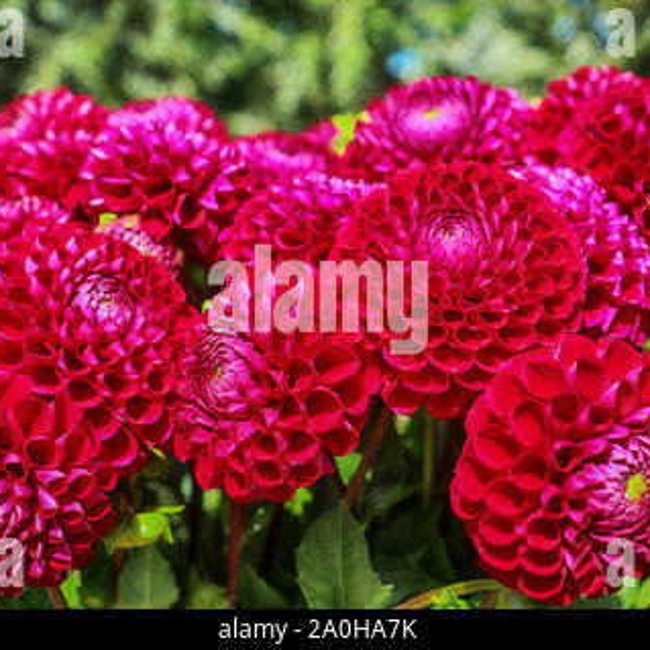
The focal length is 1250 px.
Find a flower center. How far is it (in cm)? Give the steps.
Location: (221, 373)
Opposite edges: (221, 335), (223, 414)
Apparent span = √((223 − 221)² + (414 − 335)²) = 79 px
Actual span ≈ 2.5 cm
Distance = focal length × actual span / apparent span = 1250 × 2.5 / 79 = 39.6 cm
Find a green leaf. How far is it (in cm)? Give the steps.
Location: (339, 565)
Opposite edges: (318, 518), (357, 608)
Apparent span = √((357 − 318)² + (608 − 518)²) = 98 px
Actual span ≈ 3.4 cm
Distance = focal length × actual span / apparent span = 1250 × 3.4 / 98 = 43.4 cm
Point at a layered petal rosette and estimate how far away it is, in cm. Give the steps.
Location: (577, 469)
Opposite edges: (522, 591), (634, 349)
Apparent span = √((634 − 522)² + (591 − 349)²) = 267 px
Actual span ≈ 8.0 cm
Distance = focal length × actual span / apparent span = 1250 × 8.0 / 267 = 37.5 cm
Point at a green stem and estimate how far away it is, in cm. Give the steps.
Location: (453, 589)
Opposite edges: (396, 608), (496, 581)
Apparent span = √((496 − 396)² + (608 − 581)²) = 104 px
Actual span ≈ 3.5 cm
Distance = focal length × actual span / apparent span = 1250 × 3.5 / 104 = 42.1 cm
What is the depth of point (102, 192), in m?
0.470
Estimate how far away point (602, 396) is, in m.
0.377
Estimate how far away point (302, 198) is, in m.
0.440
